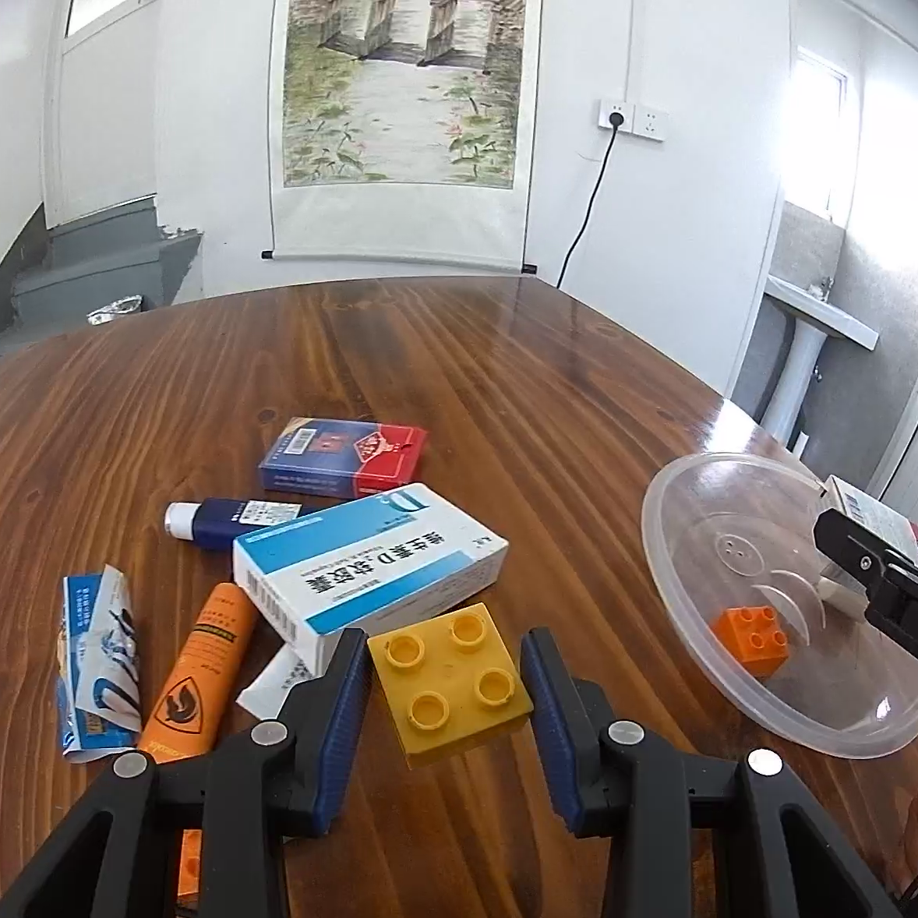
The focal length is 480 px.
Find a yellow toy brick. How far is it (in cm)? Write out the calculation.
Pixel: (447, 675)
Edges: (388, 704), (512, 661)
Size in pixels = √((512 - 388)² + (704 - 661)²) = 131 px
Actual size ≈ 3.0 cm
Distance from the camera = focal length × actual size / size in pixels = 480 × 3.0 / 131 = 11.0 cm
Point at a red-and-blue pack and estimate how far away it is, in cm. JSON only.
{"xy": [317, 457], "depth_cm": 27.5}
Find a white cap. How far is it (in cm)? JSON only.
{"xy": [178, 517], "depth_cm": 23.0}
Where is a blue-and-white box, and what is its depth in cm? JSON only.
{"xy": [382, 563], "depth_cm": 19.3}
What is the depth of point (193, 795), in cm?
6.1
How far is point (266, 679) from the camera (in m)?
0.165
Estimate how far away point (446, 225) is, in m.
1.079
